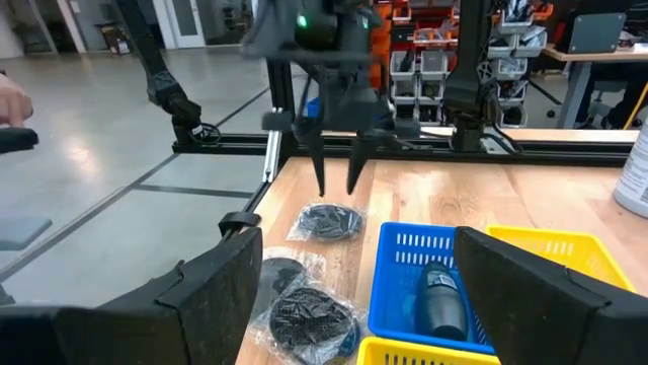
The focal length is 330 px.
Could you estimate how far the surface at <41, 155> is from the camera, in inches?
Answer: 112.6 inches.
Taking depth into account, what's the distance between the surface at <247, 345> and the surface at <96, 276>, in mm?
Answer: 1619 millimetres.
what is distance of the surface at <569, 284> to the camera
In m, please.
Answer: 0.066 metres.
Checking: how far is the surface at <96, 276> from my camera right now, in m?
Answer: 1.555 metres.
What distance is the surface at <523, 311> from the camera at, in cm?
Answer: 7.4 centimetres.
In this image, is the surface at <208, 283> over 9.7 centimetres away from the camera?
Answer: No.
